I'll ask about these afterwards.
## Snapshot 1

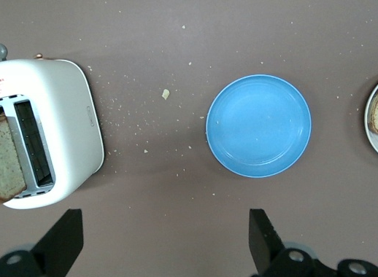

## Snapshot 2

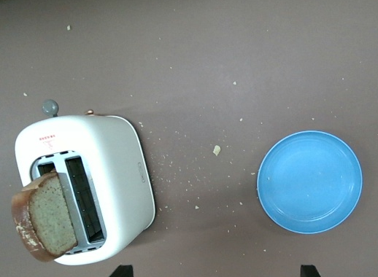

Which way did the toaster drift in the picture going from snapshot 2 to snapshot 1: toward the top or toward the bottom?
toward the top
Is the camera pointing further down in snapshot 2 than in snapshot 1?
no
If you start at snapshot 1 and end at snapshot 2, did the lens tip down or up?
up
